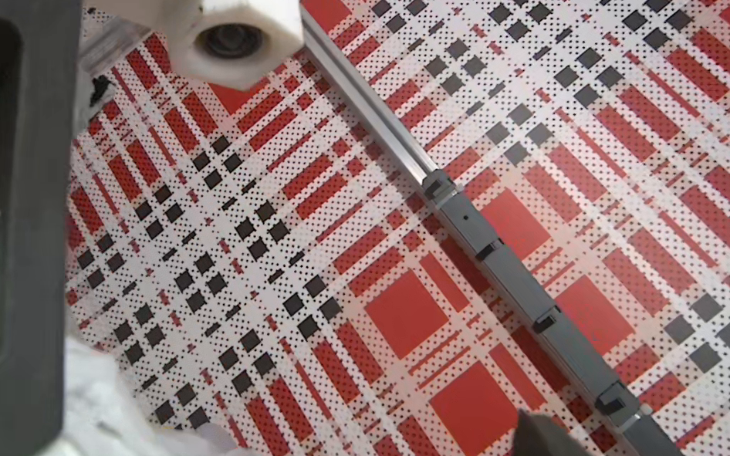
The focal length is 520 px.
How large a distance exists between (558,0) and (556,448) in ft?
2.20

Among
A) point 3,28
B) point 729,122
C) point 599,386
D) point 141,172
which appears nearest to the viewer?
point 3,28

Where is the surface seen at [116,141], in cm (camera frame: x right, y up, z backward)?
(-36.1, 11.7, -70.0)

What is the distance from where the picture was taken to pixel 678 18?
63.8 cm

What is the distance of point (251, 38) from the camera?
14.5 centimetres

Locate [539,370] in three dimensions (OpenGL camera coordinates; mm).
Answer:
(178, -137, -601)

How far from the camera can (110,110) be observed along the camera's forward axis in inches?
27.89

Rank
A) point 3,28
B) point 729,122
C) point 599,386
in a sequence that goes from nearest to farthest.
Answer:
1. point 3,28
2. point 599,386
3. point 729,122

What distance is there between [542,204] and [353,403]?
30.2cm

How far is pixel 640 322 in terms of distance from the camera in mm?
594

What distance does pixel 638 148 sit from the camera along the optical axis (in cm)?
62.0

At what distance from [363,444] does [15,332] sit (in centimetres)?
58.3

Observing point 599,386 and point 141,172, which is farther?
point 141,172

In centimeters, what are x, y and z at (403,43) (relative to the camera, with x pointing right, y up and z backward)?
(4.7, 22.7, -67.2)

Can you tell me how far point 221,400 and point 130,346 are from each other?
14.2 cm

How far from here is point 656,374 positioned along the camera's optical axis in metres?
0.58

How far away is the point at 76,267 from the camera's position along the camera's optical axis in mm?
685

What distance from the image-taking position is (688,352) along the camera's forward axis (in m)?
0.58

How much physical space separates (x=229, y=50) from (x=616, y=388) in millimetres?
521

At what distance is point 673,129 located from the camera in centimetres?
61.9

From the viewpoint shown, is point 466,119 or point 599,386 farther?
point 466,119

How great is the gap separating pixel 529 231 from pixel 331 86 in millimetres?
293
